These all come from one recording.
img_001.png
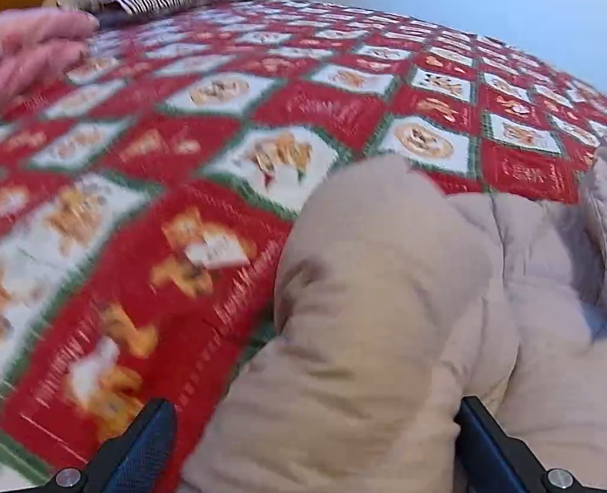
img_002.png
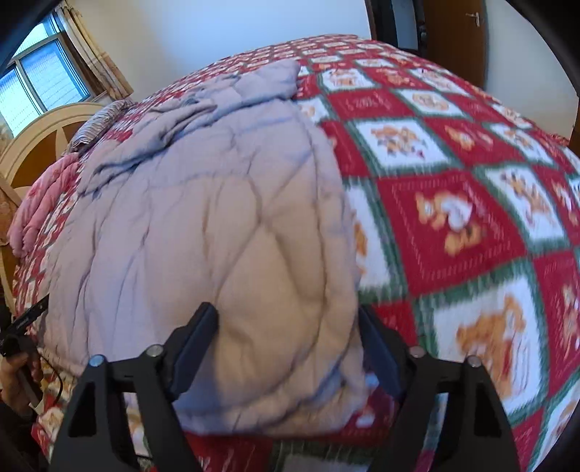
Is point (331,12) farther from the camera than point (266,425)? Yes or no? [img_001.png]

yes

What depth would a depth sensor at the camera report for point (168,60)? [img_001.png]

43.4 centimeters.

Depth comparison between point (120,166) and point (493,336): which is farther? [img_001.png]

point (120,166)

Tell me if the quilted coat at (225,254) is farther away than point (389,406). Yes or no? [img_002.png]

yes

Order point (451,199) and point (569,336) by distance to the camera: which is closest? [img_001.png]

Point (569,336) is closer to the camera.

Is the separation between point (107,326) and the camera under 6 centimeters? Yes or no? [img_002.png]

no

